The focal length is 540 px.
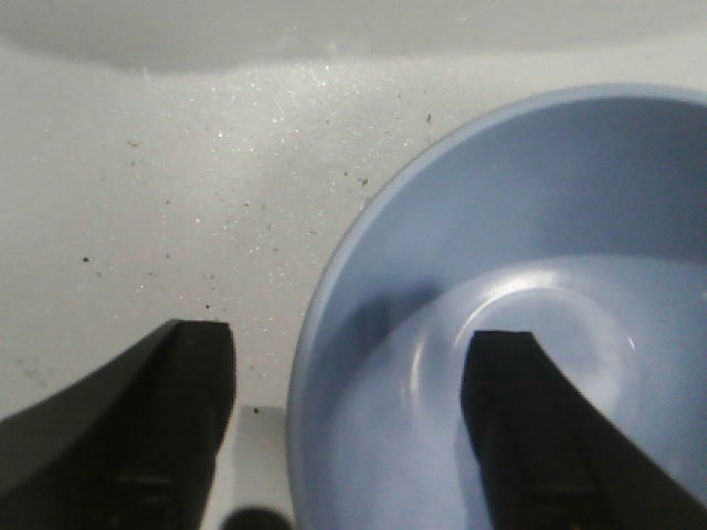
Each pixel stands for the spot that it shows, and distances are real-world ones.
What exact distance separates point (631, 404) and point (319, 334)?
0.331ft

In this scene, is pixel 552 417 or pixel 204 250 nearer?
pixel 552 417

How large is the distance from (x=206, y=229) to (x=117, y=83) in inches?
2.14

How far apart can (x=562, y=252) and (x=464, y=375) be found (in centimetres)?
6.1

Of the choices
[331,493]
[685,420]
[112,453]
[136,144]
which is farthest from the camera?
[136,144]

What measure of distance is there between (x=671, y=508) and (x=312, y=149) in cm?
13.0

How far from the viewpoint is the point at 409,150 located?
0.169 metres

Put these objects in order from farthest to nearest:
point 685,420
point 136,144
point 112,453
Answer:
point 136,144, point 685,420, point 112,453

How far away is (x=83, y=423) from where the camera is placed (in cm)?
7.4

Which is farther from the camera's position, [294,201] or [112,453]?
[294,201]

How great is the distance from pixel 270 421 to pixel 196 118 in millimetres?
95

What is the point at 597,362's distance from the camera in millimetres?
157

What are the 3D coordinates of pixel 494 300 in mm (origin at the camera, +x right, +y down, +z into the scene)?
(41, 18, 159)

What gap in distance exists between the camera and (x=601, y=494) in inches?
2.76

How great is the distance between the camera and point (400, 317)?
0.491ft

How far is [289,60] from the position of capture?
0.172 metres

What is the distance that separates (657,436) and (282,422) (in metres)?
0.106

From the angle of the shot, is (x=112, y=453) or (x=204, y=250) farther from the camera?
(x=204, y=250)

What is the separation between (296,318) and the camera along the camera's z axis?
0.163 m

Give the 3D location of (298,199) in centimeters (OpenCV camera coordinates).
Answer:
(-1.7, -1.3, 16.7)

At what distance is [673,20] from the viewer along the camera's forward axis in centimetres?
17.3

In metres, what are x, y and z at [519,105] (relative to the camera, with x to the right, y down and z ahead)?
(0.034, -0.028, 0.111)

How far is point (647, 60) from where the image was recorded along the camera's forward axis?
17.1 cm
